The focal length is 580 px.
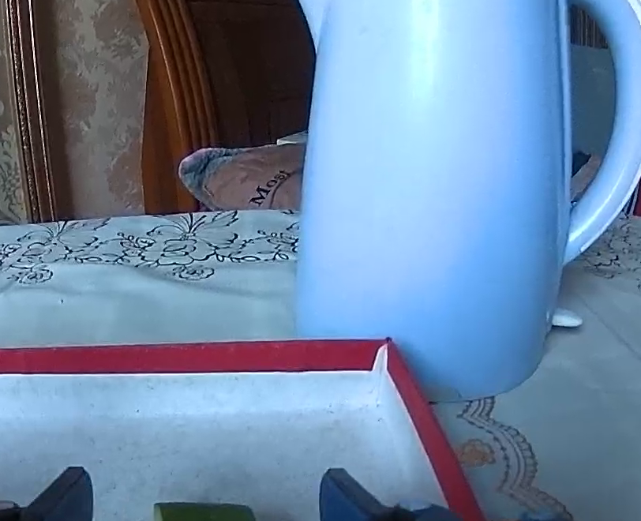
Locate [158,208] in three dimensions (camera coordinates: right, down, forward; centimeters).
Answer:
(-32.4, -11.0, 115.6)

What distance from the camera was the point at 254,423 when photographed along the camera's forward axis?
244mm

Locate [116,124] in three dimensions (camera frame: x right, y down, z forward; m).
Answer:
(-0.396, -0.281, 1.107)

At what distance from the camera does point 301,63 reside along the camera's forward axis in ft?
4.379

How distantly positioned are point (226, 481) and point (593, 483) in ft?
0.516

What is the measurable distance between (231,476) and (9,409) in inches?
4.26

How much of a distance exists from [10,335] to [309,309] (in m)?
0.177

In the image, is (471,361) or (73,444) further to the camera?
(471,361)

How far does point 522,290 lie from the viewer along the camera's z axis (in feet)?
0.932

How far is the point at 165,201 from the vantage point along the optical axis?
44.80 inches

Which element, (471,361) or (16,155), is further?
(16,155)

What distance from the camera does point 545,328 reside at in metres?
0.311

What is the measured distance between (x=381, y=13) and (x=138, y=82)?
0.994 metres

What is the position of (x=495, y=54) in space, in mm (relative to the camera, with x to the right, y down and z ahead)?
(81, -92, 245)

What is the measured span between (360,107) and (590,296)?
0.814ft

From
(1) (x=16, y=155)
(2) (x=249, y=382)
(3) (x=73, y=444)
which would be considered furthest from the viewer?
(1) (x=16, y=155)

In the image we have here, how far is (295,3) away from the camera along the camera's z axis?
1.338m

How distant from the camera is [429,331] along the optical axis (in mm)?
277

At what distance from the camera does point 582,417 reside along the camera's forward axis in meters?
0.269

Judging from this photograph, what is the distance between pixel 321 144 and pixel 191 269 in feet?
0.561

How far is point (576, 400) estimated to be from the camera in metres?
0.283

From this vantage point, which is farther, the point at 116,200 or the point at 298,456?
the point at 116,200

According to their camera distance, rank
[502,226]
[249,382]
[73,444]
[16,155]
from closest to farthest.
[73,444]
[249,382]
[502,226]
[16,155]
